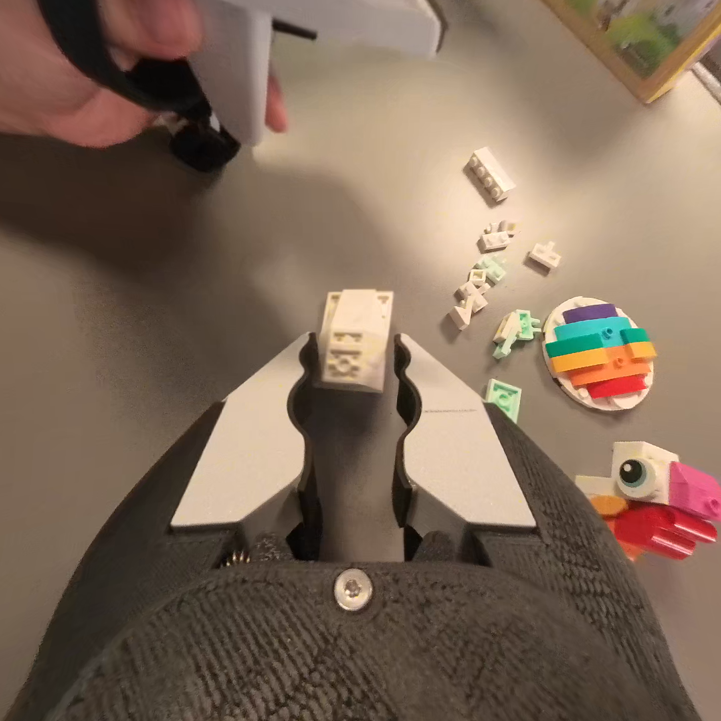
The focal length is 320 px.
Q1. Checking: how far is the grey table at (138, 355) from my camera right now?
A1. The depth of the grey table at (138, 355) is 5.6 inches.

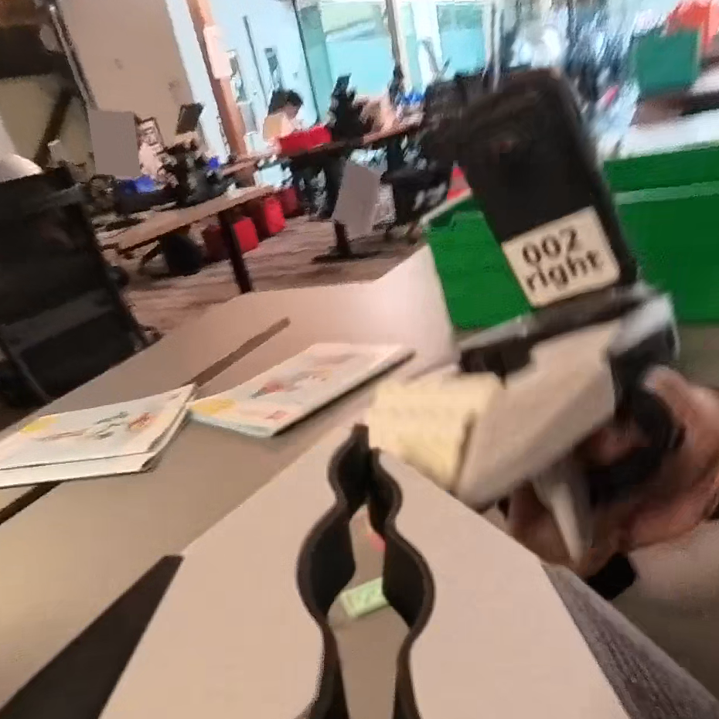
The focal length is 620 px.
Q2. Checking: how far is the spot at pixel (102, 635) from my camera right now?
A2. The depth of the spot at pixel (102, 635) is 3.0 inches.

